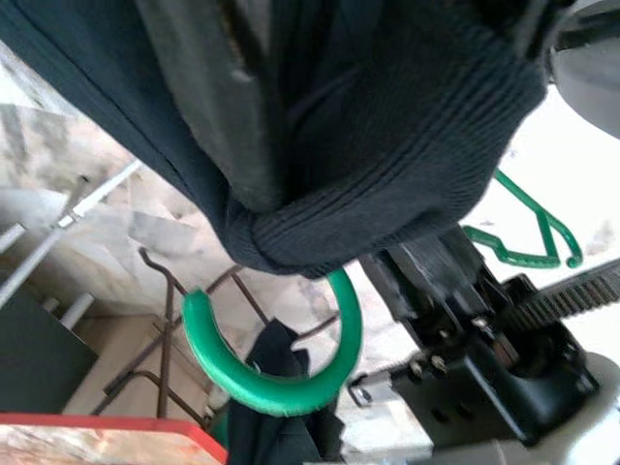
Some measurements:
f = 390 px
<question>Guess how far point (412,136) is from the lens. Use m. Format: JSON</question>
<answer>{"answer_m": 0.082}</answer>
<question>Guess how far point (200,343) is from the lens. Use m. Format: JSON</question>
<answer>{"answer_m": 0.098}</answer>
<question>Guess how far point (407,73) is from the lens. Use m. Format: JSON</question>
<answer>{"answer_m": 0.084}</answer>
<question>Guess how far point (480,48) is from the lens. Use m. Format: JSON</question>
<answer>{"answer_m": 0.072}</answer>
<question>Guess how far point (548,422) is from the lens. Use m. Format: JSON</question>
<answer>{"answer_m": 0.148}</answer>
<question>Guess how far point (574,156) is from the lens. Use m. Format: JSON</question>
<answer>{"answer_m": 0.889}</answer>
